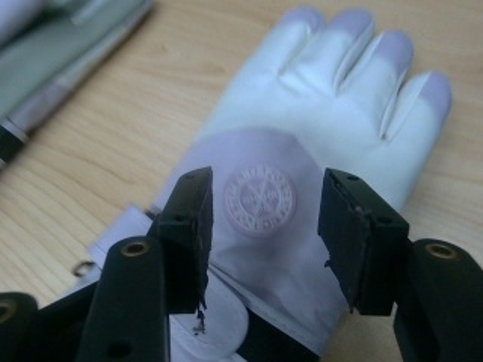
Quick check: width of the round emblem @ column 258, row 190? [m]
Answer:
About 0.028 m
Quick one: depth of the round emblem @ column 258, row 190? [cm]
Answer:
About 14.2 cm
